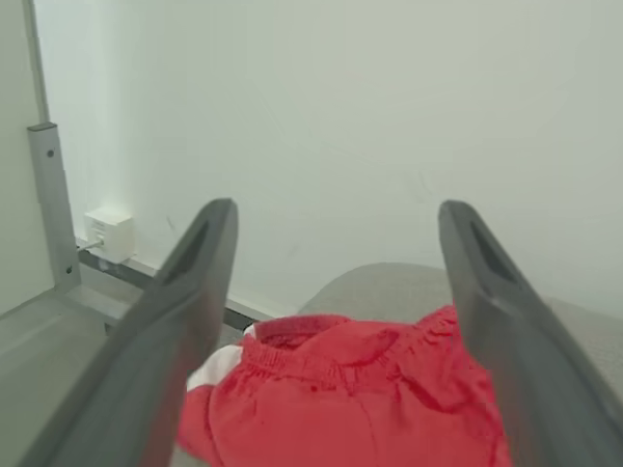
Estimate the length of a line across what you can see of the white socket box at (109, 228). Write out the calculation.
Real span ≈ 10.6 cm
Endpoints: (108, 207), (113, 262)
Span in the image = √((113 − 108)² + (262 − 207)²) = 55 px
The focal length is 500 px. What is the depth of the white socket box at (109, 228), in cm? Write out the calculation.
Distance from the camera = focal length × real span / span in the image = 500 × 10.6 / 55 = 96.4 cm
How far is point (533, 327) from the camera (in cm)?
7.5
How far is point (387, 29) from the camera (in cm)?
63.3
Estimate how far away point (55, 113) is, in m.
0.844
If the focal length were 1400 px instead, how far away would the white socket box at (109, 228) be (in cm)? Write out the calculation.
Distance from the camera = focal length × real span / span in the image = 1400 × 10.6 / 55 = 269.8 cm
